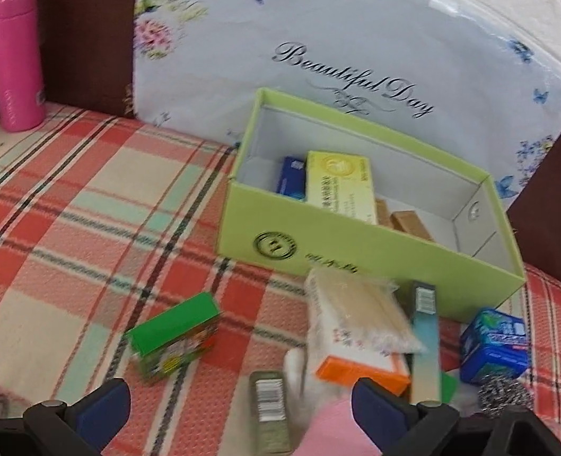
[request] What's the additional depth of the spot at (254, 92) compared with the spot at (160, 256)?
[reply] 9.0 cm
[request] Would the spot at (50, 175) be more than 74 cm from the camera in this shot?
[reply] No
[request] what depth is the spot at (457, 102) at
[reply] 37.7 cm
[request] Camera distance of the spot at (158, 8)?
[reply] 35.7 cm
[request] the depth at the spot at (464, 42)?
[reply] 33.3 cm
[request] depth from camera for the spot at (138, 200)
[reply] 36.6 cm
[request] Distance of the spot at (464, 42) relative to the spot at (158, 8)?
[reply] 31.0 cm
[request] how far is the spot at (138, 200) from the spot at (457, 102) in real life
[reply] 34.4 cm
